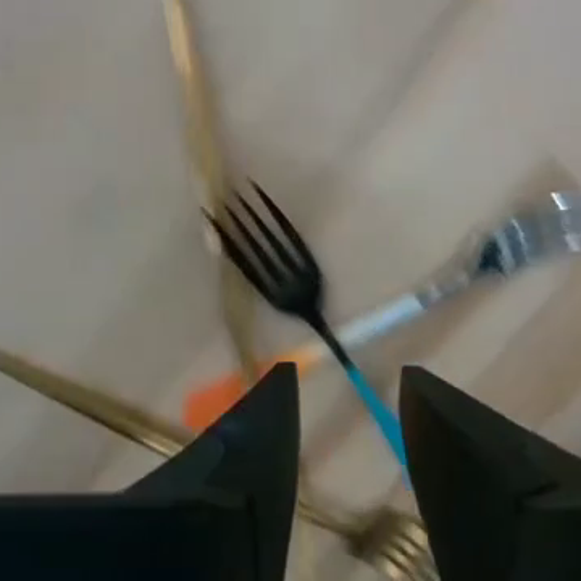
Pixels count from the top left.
(1) What is the projected distance from the fingertips to the teal handle located at (376, 407) along the approach direction?
A) 30.2 inches
B) 6.7 inches
C) 14.2 inches
D) 3.2 inches
Solution: D
(2) Find the gripper displacement, left-right and up-down in the camera view, that aligns it with the teal handle located at (376, 407).
A) 0.7 inches right, then 2.2 inches up
B) 0.7 inches right, then 2.2 inches down
Solution: B
